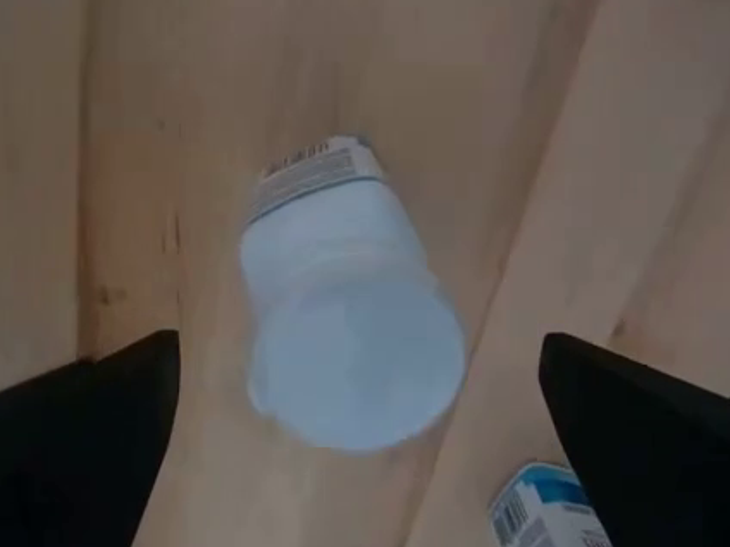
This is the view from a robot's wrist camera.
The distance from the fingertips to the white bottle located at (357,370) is 0.5in.
